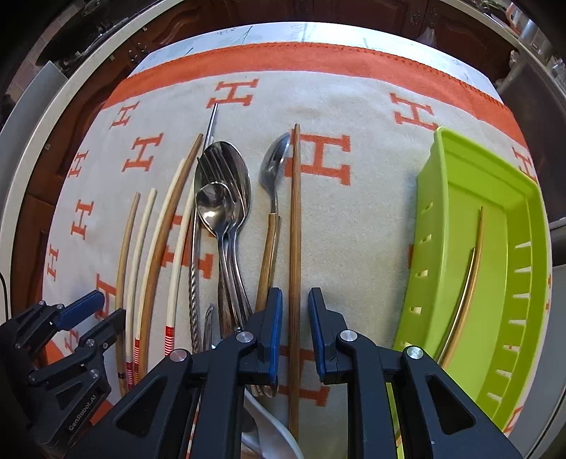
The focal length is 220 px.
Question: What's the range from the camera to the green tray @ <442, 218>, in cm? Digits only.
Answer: 8.7

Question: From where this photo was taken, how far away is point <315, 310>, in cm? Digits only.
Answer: 9.7

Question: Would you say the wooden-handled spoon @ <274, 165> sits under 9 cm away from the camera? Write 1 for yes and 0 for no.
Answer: 0

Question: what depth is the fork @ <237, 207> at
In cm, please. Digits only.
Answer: 13.3

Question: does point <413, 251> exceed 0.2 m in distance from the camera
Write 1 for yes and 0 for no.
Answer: 0

